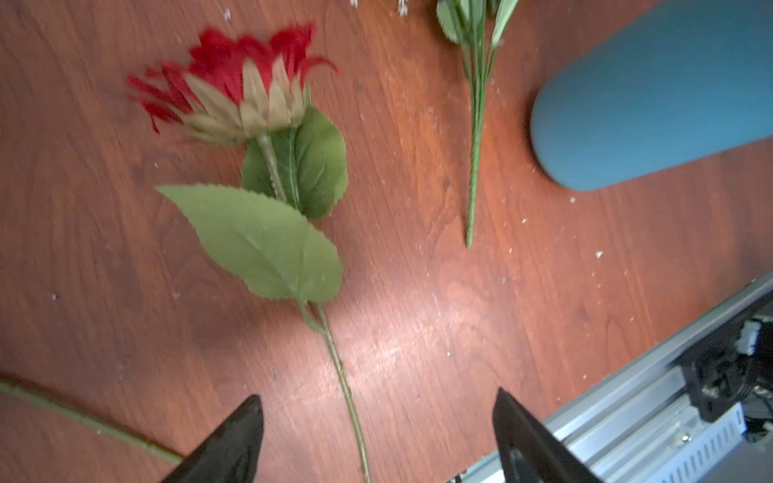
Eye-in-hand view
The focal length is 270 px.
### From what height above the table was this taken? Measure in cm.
19.1 cm.

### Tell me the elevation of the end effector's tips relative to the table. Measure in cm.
9.9 cm.

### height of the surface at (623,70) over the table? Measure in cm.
7.6 cm.

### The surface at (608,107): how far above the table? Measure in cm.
6.6 cm.

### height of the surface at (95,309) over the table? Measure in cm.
0.0 cm.

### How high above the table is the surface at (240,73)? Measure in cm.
6.6 cm.

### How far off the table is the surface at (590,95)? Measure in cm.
5.6 cm.

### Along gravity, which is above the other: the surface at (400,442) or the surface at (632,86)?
The surface at (632,86).

